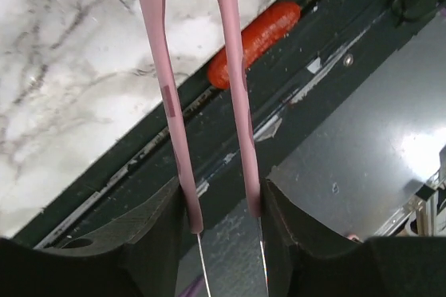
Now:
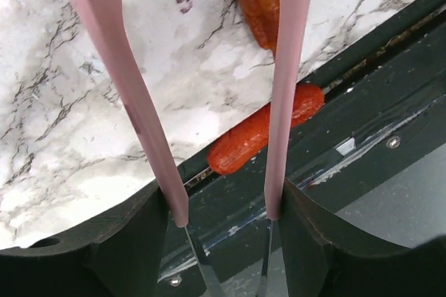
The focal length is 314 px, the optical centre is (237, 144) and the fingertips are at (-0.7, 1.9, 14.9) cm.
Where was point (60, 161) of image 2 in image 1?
[72, 75]
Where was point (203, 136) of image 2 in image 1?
[204, 50]
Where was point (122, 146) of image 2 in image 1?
[133, 58]
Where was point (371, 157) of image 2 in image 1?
[333, 75]
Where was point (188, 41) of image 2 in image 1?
out of view
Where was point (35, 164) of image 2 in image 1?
[47, 78]
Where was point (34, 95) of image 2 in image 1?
out of view
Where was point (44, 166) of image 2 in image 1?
[56, 81]
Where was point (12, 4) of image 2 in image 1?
out of view
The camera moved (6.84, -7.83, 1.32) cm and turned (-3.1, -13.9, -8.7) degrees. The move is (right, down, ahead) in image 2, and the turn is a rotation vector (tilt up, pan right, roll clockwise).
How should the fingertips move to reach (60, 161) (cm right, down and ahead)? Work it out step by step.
Same point in image 1: (72, 75)
Lens distortion: small
With the camera's turn undone = (72, 75) rotated by (3.1, 13.9, 8.7) degrees = (170, 47)
Disparity in y = 47 - 161 = -114 px
Pixels from centre = 47 - 144 = -97 px
Depth = (focal length * move down - pixels from centre * move ahead) / disparity = (314 * (-7.83) - (-97) * 1.32) / (-114) = (-2458.62 - (-128.04)) / (-114) = -2330.58 / (-114) = 20.4 cm
Right of the camera = (x - centre x) * depth / focal length = (60 - 237) * 20.4 / 314 = -11.5 cm
Down from the camera = (y - centre y) * depth / focal length = (161 - 144) * 20.4 / 314 = 1.1 cm
Offset = (right, down, depth) - fingertips = (-11.5, 1.1, 20.4) - (-0.7, 1.9, 14.9) = (-10.8, -0.8, 5.5) cm
Would the fingertips close on that exact spot? no
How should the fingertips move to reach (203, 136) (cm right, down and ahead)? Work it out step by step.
Same point in image 1: (204, 50)
Lens distortion: small
With the camera's turn undone = (204, 50) rotated by (3.1, 13.9, 8.7) degrees = (297, 32)
Disparity in y = 32 - 136 = -104 px
Pixels from centre = 32 - 144 = -112 px
Depth = (focal length * move down - pixels from centre * move ahead) / disparity = (314 * (-7.83) - (-112) * 1.32) / (-104) = (-2458.62 - (-147.84)) / (-104) = -2310.78 / (-104) = 22.2 cm
Right of the camera = (x - centre x) * depth / focal length = (203 - 237) * 22.2 / 314 = -2.4 cm
Down from the camera = (y - centre y) * depth / focal length = (136 - 144) * 22.2 / 314 = -0.6 cm
Offset = (right, down, depth) - fingertips = (-2.4, -0.6, 22.2) - (-0.7, 1.9, 14.9) = (-1.7, -2.5, 7.3) cm
Would the fingertips close on that exact spot? no
